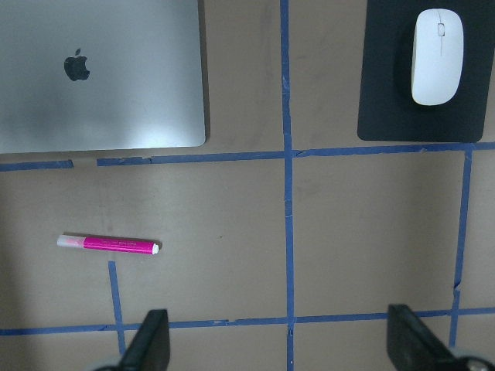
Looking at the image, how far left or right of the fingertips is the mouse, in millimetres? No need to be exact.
210 to the right
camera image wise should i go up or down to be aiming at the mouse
up
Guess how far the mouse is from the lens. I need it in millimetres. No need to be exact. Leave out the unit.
421
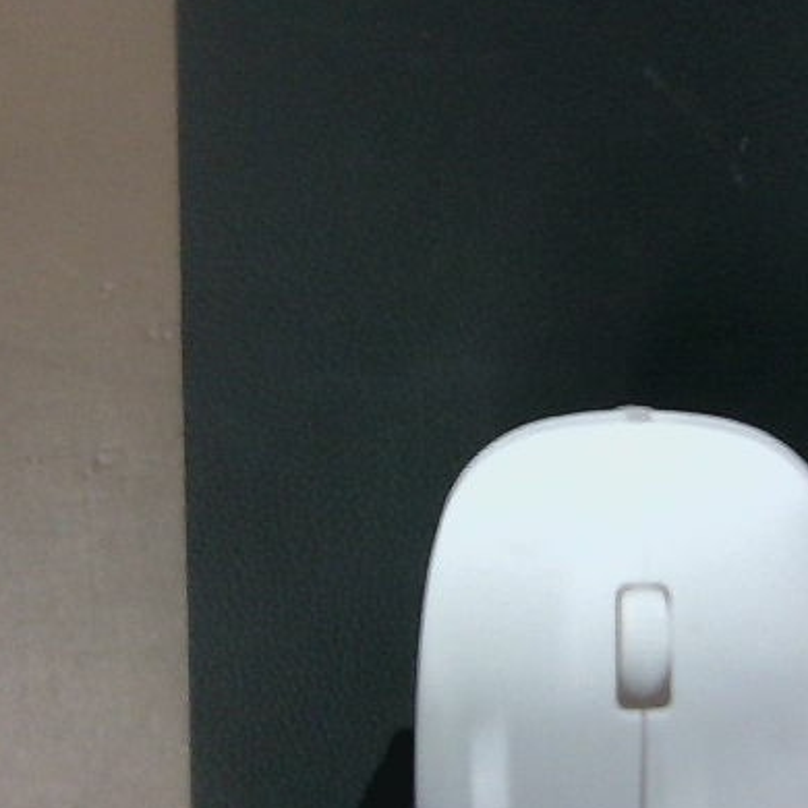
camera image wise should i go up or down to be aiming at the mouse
up
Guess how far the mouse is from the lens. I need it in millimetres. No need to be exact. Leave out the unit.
125
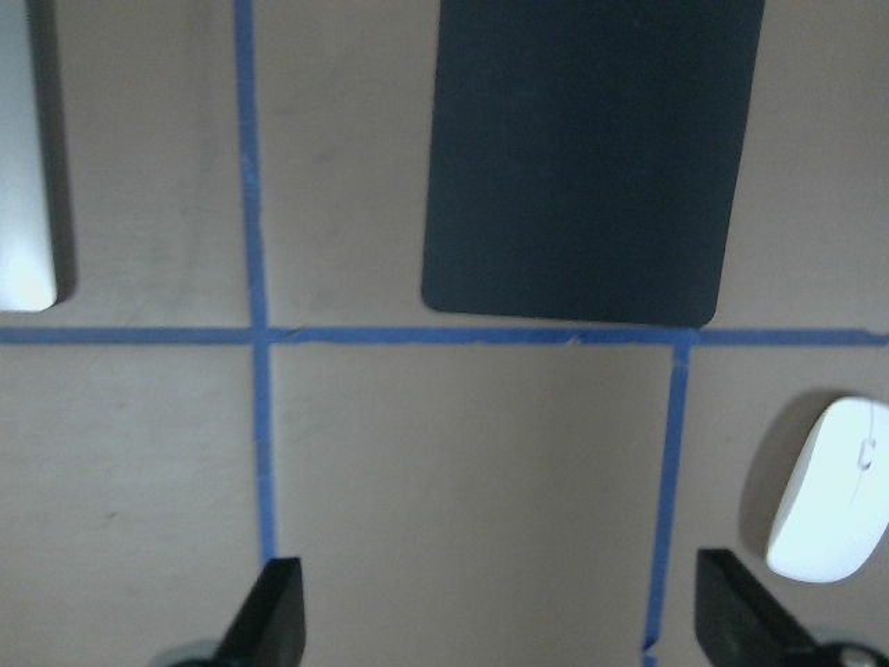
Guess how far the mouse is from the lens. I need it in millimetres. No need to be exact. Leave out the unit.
378
